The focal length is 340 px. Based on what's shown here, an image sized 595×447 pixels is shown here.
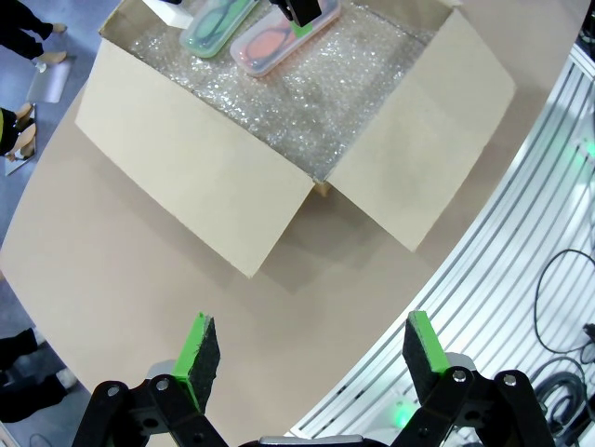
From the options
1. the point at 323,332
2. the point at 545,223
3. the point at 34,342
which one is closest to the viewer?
the point at 323,332

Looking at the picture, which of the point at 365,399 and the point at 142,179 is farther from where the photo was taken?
the point at 365,399

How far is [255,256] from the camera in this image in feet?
1.133

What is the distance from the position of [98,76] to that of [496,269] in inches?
26.95

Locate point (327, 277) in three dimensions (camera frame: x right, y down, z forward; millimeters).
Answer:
(37, 59, 404)

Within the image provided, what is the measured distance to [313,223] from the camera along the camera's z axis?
406mm

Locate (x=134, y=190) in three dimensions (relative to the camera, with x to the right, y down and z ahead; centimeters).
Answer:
(-23.0, -5.4, 43.6)

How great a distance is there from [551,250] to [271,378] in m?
0.537

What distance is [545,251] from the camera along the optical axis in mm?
501

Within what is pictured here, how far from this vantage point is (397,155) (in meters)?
0.299

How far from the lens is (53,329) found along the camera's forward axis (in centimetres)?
45.5

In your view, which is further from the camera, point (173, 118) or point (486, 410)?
point (173, 118)

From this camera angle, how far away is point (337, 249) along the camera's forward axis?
403 millimetres

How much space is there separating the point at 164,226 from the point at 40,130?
5.969 ft

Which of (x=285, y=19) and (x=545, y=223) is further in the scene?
(x=545, y=223)

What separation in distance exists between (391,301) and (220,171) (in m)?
0.249

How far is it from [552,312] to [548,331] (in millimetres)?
38

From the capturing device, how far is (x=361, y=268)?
39.9 centimetres

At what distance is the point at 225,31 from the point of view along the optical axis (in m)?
0.386

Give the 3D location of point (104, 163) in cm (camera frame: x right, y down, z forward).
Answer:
(-28.9, -9.8, 44.3)

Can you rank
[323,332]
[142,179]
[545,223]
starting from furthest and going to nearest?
[545,223] → [323,332] → [142,179]

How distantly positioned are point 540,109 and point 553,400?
0.566m

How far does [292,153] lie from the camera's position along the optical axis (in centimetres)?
39.4
